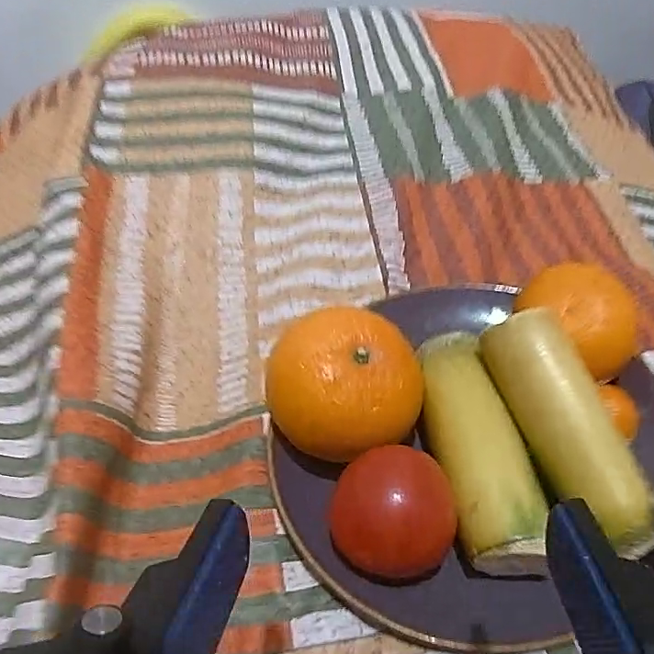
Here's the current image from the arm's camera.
The side of the image the small orange at [344, 382] must move toward to reach the dark plate at [452, 611] is the right.
the patchwork cloth at [212, 184] is the destination; in depth from the camera, the small orange at [344, 382] goes farther
The dark plate at [452, 611] sits, compared with the patchwork cloth at [212, 184], to the right in the photo.
In the photo, the patchwork cloth at [212, 184] appears, relative to the tomato at [390, 519], more to the left.
Toward the patchwork cloth at [212, 184], the tomato at [390, 519] must move in the image in this vertical direction: up.
the patchwork cloth at [212, 184] is the destination; in depth from the camera, the tomato at [390, 519] goes farther
